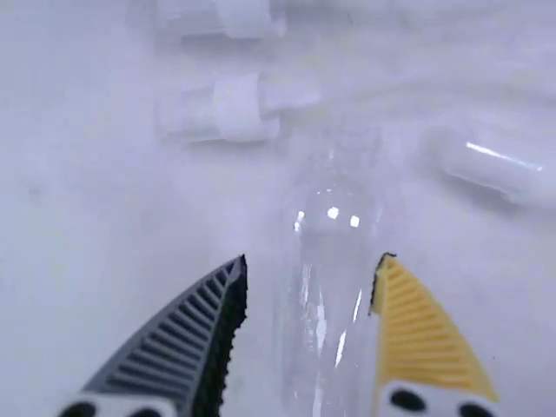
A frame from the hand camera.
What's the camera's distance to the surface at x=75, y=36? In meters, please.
Roughly 0.153 meters
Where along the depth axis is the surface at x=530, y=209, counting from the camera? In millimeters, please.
Roughly 142 millimeters
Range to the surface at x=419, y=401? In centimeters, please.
Roughly 7.3 centimeters
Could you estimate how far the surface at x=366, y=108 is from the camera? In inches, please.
Roughly 5.5 inches
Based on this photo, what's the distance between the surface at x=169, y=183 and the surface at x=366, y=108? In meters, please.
Roughly 0.087 meters
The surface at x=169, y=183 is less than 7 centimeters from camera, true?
Nope
